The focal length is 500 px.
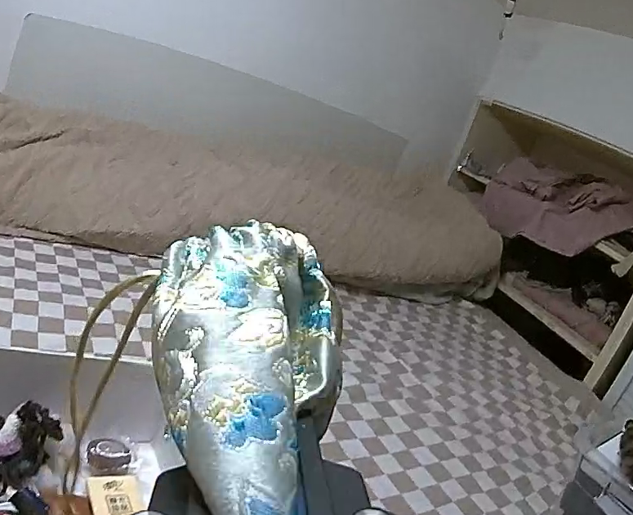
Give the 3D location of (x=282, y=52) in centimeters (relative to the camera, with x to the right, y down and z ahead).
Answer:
(-7.9, -54.5, 125.7)

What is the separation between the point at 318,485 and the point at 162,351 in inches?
1.65

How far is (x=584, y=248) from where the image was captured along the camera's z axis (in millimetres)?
1223

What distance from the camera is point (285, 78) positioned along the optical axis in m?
1.29

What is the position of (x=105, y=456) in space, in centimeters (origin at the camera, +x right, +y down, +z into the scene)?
(-20.5, 19.6, 43.5)

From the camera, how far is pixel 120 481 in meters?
0.42

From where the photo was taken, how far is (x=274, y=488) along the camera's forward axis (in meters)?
0.08

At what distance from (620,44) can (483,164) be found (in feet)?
2.20

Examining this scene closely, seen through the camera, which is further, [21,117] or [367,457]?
[21,117]

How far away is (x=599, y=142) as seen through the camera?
1.23m

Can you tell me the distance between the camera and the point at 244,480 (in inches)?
3.09

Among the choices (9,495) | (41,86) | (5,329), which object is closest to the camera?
(9,495)

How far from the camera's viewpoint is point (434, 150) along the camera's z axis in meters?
1.64

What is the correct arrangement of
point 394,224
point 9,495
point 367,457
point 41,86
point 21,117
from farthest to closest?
point 394,224 → point 41,86 → point 21,117 → point 367,457 → point 9,495

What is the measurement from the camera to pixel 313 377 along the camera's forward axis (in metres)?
0.12

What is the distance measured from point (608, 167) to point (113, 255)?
143.1cm

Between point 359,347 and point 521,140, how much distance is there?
116.7cm

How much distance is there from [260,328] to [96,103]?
1.18 meters

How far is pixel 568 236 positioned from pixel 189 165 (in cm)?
100.9

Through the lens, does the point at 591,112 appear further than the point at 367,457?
Yes

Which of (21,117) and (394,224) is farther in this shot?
(394,224)

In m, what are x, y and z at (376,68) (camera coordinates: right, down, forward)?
(0.186, -0.559, 1.409)

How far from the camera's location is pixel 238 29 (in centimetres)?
117.6
